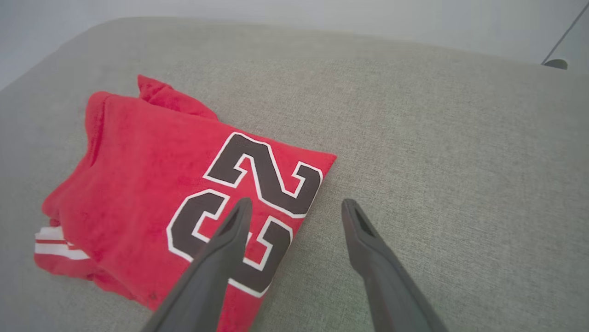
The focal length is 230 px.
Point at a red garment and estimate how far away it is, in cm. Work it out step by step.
Position in the image: (170, 166)
Opposite edges: (138, 301), (216, 117)
Size in pixels = √((216 - 138)² + (301 - 117)²) = 200 px
True size ≈ 14.0 cm
Distance = focal length × true size / size in pixels = 230 × 14.0 / 200 = 16.1 cm
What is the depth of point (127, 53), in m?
0.349
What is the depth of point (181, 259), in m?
0.134
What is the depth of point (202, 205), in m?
0.147
